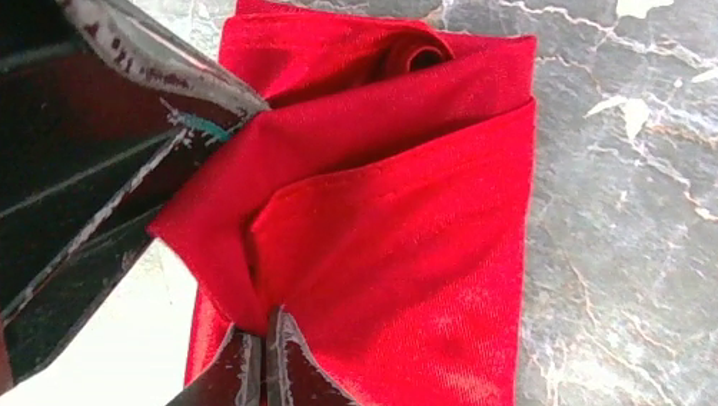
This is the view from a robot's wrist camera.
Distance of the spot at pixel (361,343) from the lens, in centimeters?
It's 15.8 centimeters away.
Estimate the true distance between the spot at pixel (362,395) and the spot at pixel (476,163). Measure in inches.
They're about 2.6 inches apart.
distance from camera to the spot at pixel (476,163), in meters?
That's 0.152 meters.
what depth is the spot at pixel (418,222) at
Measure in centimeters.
Around 15.4 centimeters.
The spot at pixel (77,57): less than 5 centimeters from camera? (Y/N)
N
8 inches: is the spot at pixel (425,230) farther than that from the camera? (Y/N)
N
